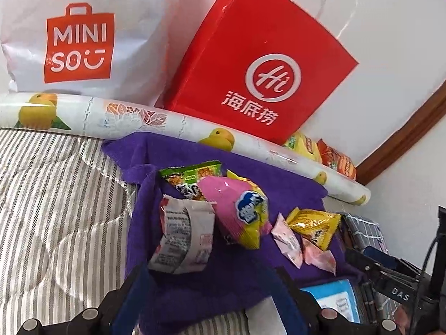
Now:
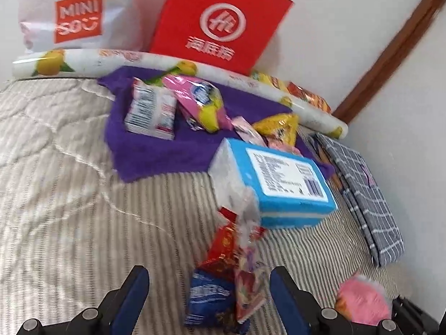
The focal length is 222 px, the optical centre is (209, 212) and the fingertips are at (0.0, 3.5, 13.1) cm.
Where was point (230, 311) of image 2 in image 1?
out of view
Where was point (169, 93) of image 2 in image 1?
[207, 208]
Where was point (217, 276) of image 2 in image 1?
out of view
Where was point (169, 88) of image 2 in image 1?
[207, 199]
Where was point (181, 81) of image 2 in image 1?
[223, 188]
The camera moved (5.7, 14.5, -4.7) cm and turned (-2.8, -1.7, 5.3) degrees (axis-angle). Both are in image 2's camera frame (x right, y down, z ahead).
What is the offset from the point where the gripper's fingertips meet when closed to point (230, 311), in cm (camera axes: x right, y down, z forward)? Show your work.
In image 1: out of view, so can't triangulate
Depth by eye: about 17.8 cm
Right of the camera: about 1.8 cm
Down from the camera: about 8.5 cm
Offset = (right, down, depth) - fingertips = (1.8, 8.5, 17.8) - (0.0, 3.5, 13.1) = (1.8, 5.0, 4.7) cm
Between the fingers? no
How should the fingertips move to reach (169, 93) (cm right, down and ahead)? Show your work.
In image 1: (207, 208)
Lens distortion: too large to triangulate
Depth by eye: about 26.5 cm
Right of the camera: about -5.5 cm
Down from the camera: about -16.1 cm
Offset = (right, down, depth) - fingertips = (-5.5, -16.1, 26.5) - (0.0, 3.5, 13.1) = (-5.5, -19.6, 13.4) cm
Between the fingers? no
